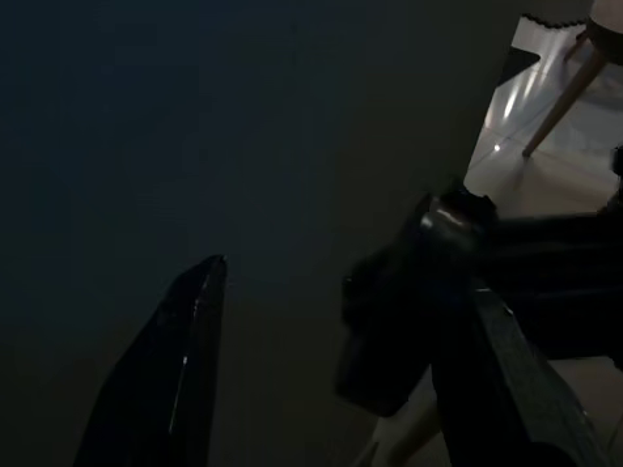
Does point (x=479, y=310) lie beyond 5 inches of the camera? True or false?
False
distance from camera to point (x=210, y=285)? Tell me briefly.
The estimated depth of point (x=210, y=285) from the camera is 0.095 metres.
